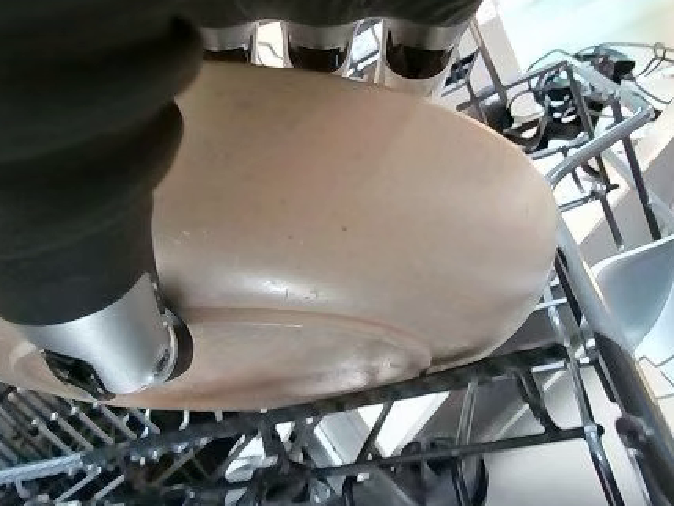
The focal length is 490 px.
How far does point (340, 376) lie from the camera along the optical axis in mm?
127

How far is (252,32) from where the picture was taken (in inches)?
4.46

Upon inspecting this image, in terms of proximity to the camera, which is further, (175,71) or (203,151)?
(203,151)

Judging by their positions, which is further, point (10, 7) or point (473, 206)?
point (473, 206)

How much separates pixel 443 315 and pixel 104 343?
0.072 metres

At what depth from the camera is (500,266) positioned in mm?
115

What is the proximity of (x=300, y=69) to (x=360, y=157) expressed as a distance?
22mm

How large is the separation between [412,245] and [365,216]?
0.012 meters

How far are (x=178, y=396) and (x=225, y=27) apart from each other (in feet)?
0.285

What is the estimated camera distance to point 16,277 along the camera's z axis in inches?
2.45

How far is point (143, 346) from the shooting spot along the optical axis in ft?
0.290

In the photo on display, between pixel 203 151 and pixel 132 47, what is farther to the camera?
pixel 203 151

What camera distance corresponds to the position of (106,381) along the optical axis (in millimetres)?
91

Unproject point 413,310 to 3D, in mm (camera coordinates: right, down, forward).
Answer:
(16, 12, 110)

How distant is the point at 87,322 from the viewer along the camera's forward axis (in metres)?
0.075

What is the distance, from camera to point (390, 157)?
106 millimetres

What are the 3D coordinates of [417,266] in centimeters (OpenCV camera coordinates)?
(1.6, 0.3, 10.6)
